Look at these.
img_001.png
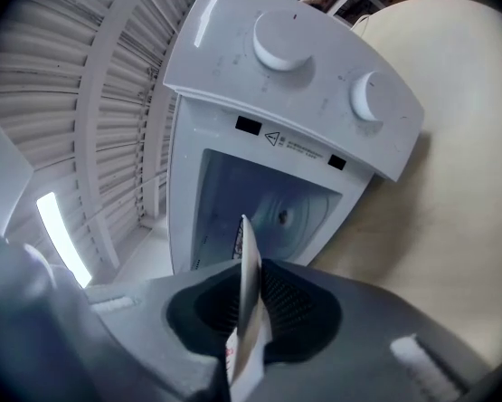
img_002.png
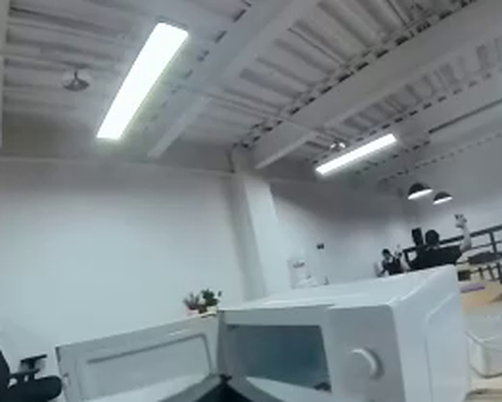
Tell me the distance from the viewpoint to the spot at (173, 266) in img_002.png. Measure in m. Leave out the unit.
3.01
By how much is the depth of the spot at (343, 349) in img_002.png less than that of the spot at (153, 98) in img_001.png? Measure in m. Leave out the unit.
1.50
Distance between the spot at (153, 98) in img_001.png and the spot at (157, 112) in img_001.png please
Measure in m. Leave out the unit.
0.29
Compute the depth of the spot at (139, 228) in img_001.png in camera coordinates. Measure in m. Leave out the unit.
2.64
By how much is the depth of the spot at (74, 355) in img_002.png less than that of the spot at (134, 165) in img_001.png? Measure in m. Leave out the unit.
1.72
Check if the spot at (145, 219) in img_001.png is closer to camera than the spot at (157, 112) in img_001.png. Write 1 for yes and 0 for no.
0
